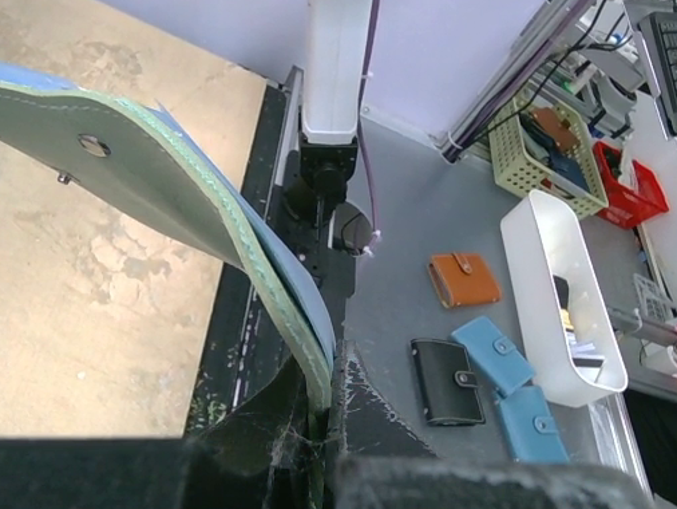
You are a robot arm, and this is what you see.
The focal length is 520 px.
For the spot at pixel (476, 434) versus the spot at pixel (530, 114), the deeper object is the spot at pixel (530, 114).
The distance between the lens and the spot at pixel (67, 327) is 18.8 inches.
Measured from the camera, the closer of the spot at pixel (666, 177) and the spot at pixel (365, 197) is the spot at pixel (365, 197).
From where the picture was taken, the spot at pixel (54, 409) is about 17.1 inches away.
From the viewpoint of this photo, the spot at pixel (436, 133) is 36.5 inches away.
